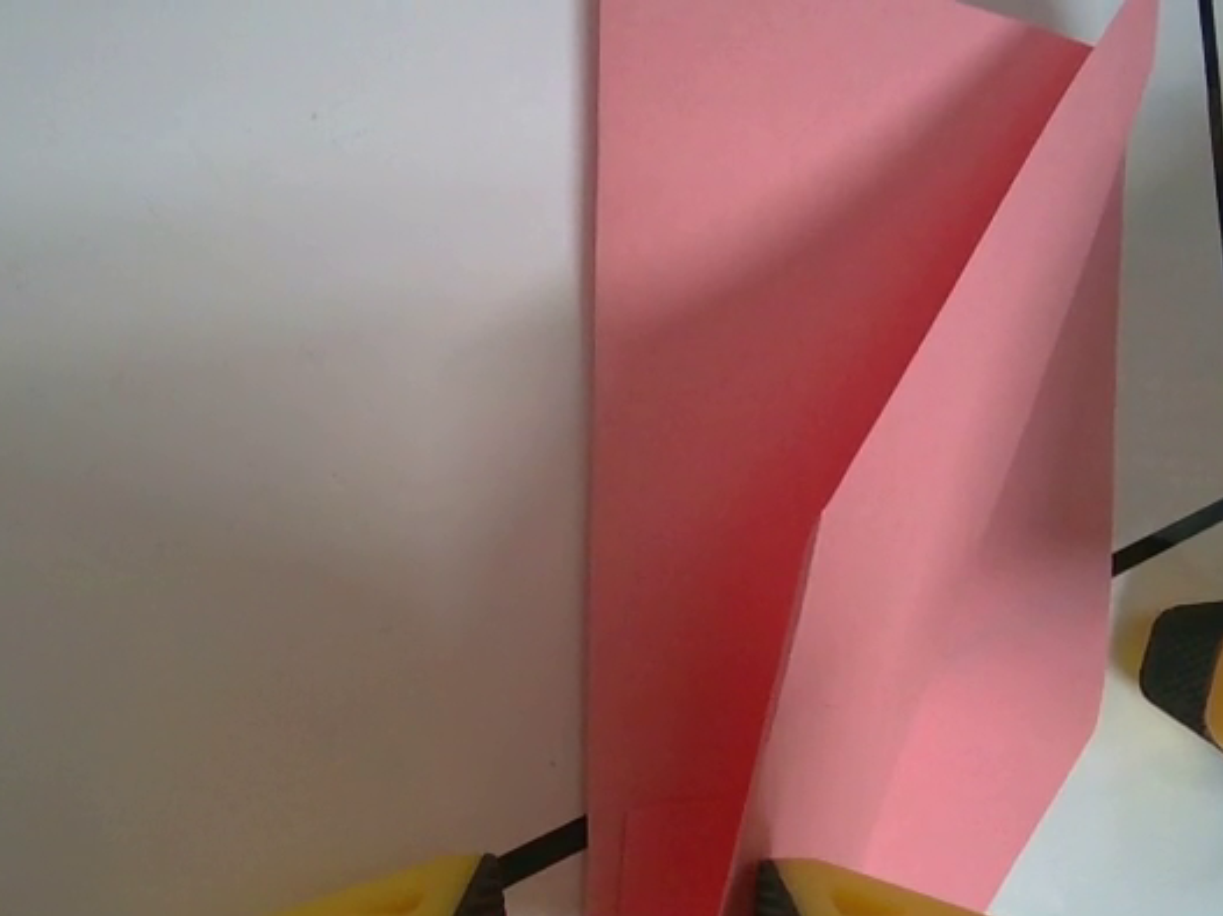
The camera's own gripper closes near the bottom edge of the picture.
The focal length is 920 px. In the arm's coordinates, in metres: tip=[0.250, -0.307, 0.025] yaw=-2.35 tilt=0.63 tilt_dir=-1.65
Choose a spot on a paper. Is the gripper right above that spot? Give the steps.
Paper: pixel (856, 196)
Where the gripper would land: (562, 845)
Offset right in the picture ≈ 0.041 m
Offset up in the picture ≈ 0.080 m
Picture right, in the arm's axes = (cos(yaw), sin(yaw)) = (cos(-2.35), sin(-2.35)) = (-0.703, -0.711)
Picture up, in the arm's axes = (-sin(yaw), cos(yaw)) = (0.711, -0.703)
Move = offset right × picture right + offset up × picture up = 0.041 × (-0.703, -0.711) + 0.080 × (0.711, -0.703) = (0.028, -0.085) m
Target = tip + move = (0.250, -0.307) + (0.028, -0.085) = (0.278, -0.392) m
Distance to move = √(0.028² + (-0.085)²) = 0.089 m
Lined up (within 0.02 m)? 0.089 ≥ 0.02, so no
